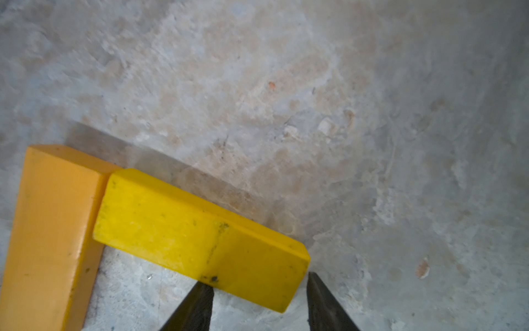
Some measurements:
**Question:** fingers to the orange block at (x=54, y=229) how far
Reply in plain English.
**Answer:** The gap from the gripper tips to the orange block at (x=54, y=229) is around 4 inches.

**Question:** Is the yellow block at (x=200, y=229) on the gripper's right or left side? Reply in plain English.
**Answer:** Aligning the TCP with the yellow block at (x=200, y=229) requires a shift to the left.

